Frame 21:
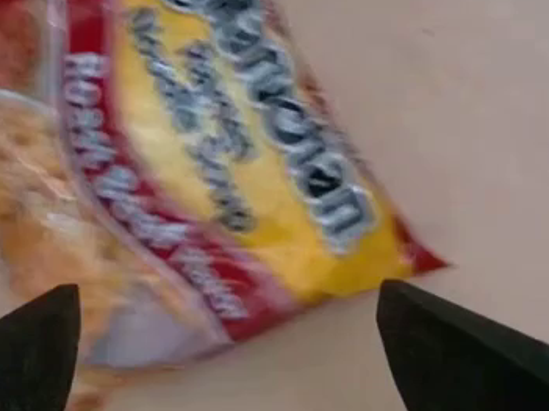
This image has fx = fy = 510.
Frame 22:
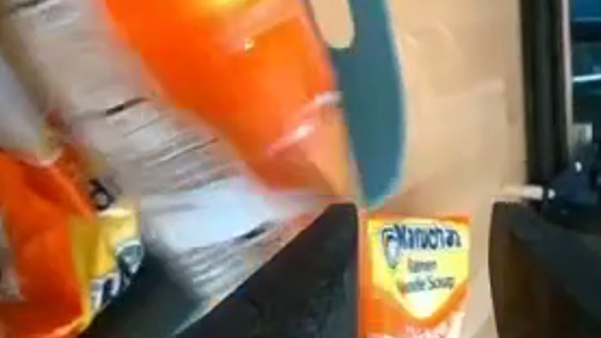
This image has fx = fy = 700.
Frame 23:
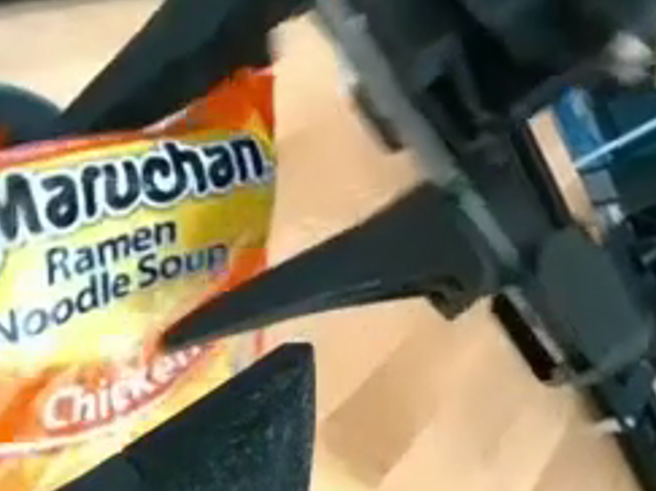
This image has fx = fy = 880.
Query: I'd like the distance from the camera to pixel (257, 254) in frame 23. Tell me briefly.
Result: Its depth is about 235 millimeters.
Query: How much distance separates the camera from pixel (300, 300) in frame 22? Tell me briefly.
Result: 74 millimeters or so.
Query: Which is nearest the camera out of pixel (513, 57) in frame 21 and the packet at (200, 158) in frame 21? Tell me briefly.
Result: It looks like the packet at (200, 158) in frame 21 is nearer.
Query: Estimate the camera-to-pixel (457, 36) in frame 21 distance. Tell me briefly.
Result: It's about 168 millimeters away.
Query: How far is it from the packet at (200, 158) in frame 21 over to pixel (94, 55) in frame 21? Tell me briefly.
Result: Around 40 millimeters.
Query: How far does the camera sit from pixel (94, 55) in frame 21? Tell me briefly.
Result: Pixel (94, 55) in frame 21 sits about 129 millimeters away.
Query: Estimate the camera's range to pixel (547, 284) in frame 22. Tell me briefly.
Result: Around 79 millimeters.
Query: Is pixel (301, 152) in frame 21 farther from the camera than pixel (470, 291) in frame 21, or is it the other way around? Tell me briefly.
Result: That would be pixel (470, 291) in frame 21.
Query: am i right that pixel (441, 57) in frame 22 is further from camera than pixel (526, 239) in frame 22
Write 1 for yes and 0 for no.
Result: 1
